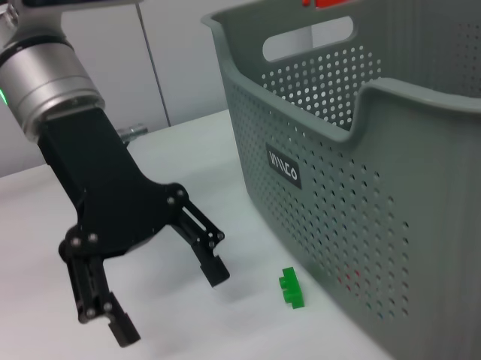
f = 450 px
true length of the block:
3.3 cm.
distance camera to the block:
35.4 cm.
